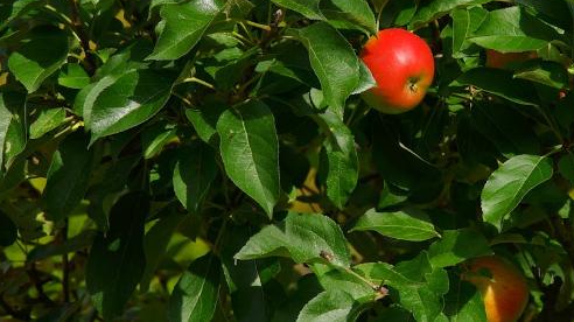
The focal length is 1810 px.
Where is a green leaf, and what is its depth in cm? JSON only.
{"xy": [300, 240], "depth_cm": 144.4}
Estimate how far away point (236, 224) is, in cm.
150.5
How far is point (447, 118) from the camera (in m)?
1.579
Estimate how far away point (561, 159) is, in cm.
146.4
